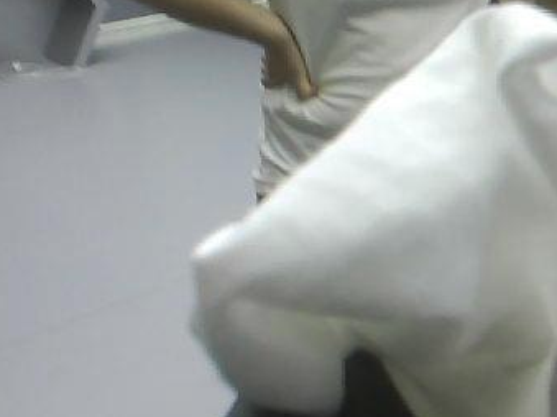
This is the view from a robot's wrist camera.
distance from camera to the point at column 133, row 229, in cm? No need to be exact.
321 centimeters.
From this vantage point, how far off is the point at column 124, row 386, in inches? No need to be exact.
93 inches.
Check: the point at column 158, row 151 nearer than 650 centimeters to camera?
Yes.
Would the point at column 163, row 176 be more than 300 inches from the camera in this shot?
No.
